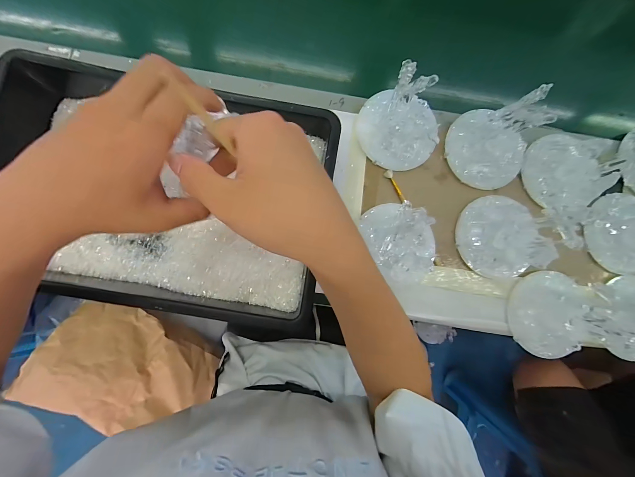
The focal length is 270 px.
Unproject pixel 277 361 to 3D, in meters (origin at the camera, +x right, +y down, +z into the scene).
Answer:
(-0.070, 0.213, 0.464)

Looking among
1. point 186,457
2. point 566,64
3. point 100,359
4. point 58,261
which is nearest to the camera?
point 186,457

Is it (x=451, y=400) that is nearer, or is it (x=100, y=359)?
(x=100, y=359)

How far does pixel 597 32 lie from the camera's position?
71.4 centimetres

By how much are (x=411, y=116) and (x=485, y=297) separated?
312 mm

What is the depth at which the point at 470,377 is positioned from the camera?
103.6cm

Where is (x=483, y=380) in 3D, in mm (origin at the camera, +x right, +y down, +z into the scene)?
(627, 532, 1008)

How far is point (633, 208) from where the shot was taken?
0.408 metres

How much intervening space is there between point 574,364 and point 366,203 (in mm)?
1057

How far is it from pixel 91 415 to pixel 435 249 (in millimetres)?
987

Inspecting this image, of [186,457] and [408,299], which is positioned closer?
[186,457]

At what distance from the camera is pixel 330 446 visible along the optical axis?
0.253 meters

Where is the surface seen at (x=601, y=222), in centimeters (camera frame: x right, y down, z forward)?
(45.6, -2.6, 43.0)

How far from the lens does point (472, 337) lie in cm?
101.8

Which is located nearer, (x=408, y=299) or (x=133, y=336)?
(x=408, y=299)

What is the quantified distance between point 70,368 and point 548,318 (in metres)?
1.033

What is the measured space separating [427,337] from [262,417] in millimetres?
993

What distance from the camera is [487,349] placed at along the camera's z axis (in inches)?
38.77

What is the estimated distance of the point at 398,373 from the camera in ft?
0.866

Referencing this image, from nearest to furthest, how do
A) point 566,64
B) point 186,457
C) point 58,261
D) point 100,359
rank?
point 186,457 < point 58,261 < point 100,359 < point 566,64

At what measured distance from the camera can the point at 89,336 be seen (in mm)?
694

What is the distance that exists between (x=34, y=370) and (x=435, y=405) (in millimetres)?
930

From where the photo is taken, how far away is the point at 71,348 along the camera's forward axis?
66.8 cm
